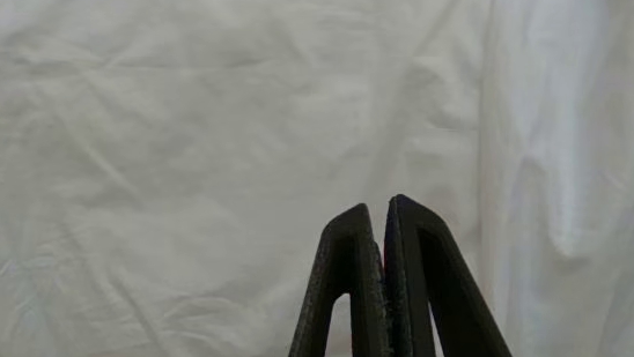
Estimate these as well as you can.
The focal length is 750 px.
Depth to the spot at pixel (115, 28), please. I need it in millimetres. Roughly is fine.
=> About 524 millimetres from the camera.
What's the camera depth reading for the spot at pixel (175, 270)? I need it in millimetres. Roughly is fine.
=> It's about 533 millimetres away.
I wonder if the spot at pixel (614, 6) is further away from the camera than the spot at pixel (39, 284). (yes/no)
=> No.
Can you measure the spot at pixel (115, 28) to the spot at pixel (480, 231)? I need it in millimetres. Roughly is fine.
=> roughly 280 millimetres
